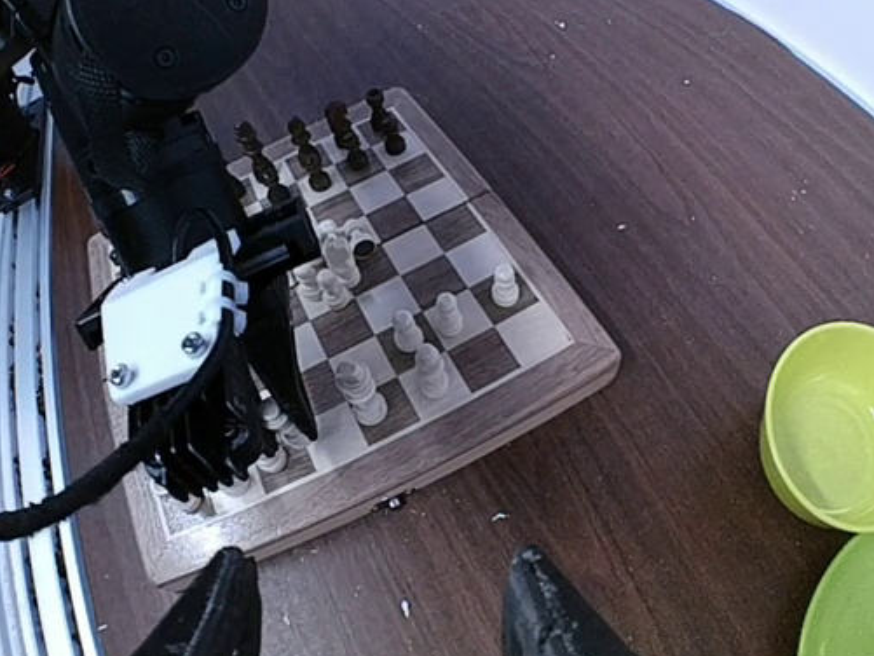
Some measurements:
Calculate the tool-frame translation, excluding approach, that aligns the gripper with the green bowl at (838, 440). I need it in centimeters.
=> The gripper should go 25.8 cm right and 10.4 cm down.
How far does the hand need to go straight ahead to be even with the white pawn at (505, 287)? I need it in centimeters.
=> Looks like 22.5 cm.
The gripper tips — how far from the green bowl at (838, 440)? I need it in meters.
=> The gap is 0.303 m.
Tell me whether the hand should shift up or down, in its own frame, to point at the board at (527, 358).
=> In the gripper frame, the vertical direction toward the board at (527, 358) is down.
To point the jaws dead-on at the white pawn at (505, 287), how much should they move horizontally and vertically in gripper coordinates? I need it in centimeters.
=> To line the gripper up with the white pawn at (505, 287) in its own frame, it should move 7.3 cm right and 5.6 cm down.
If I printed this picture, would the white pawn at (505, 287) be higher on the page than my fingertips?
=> Yes.
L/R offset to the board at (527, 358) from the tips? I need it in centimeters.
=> Something like 8.4 cm right.
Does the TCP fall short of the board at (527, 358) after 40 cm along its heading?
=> no
